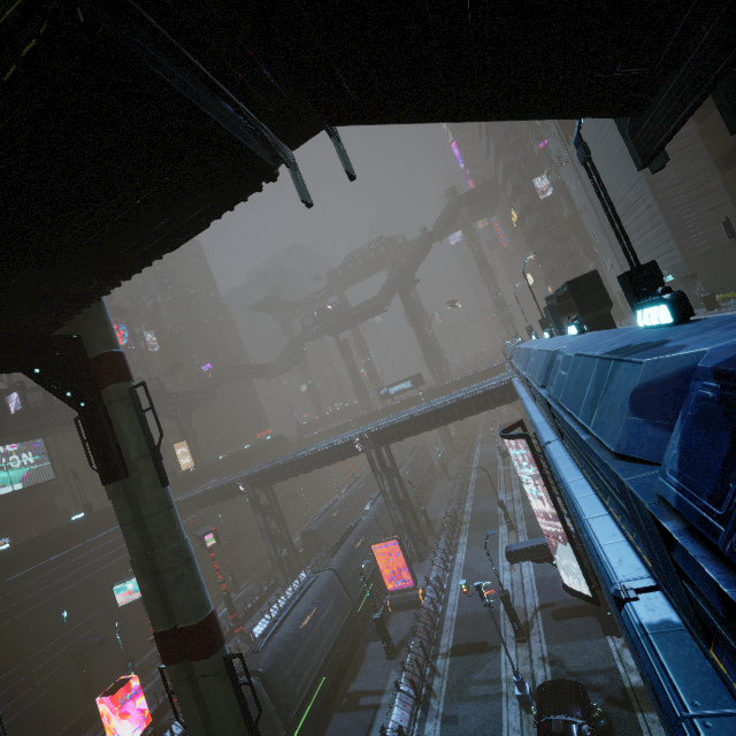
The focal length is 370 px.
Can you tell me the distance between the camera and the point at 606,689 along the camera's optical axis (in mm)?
15055

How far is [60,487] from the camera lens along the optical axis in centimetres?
4253

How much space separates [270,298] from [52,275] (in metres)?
73.3

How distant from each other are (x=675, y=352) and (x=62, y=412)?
47026 mm

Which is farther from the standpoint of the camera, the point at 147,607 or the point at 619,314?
the point at 619,314

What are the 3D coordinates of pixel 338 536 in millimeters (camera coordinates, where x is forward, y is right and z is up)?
(41062, -3272, -18799)

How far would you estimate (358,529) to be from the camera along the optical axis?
32.8 metres

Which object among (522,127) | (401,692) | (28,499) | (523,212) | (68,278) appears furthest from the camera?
(523,212)

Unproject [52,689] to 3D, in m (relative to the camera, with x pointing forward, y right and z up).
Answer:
(28.03, -24.05, -24.48)

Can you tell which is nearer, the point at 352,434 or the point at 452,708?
the point at 452,708

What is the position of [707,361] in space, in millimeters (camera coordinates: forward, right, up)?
(2541, 2346, 44)

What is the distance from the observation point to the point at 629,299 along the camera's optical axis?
25.9 ft

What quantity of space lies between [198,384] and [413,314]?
1517 inches

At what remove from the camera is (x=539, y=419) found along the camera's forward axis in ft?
39.6

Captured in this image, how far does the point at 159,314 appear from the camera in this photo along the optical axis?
2625 inches

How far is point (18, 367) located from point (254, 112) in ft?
31.8

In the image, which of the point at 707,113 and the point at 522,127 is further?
the point at 522,127

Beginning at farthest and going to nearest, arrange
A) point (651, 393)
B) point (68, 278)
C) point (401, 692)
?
1. point (401, 692)
2. point (68, 278)
3. point (651, 393)

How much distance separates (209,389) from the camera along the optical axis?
55281 mm

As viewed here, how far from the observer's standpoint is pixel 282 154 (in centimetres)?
856

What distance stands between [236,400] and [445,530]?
52447 mm

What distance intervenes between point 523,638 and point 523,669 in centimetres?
165

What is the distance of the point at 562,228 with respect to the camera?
45.9 m
